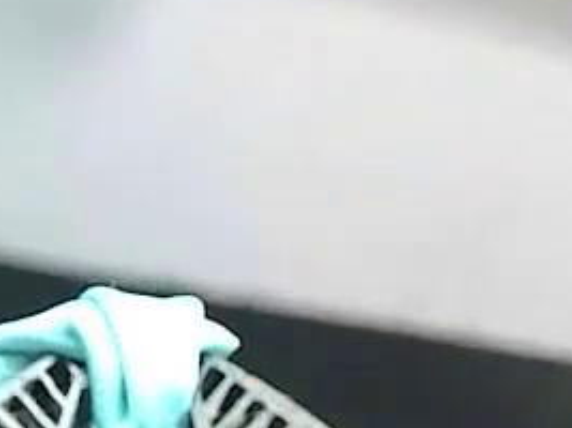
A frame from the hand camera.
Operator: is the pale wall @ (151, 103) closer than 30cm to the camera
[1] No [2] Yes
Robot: [1]
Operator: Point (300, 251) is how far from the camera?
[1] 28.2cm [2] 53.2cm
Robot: [2]
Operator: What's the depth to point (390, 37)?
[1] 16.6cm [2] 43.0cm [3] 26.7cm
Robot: [2]
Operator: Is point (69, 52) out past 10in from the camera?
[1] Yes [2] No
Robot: [1]
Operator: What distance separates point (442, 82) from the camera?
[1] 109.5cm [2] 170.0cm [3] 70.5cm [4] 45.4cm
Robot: [4]
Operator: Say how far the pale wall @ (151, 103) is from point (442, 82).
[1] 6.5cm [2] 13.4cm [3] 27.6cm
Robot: [2]
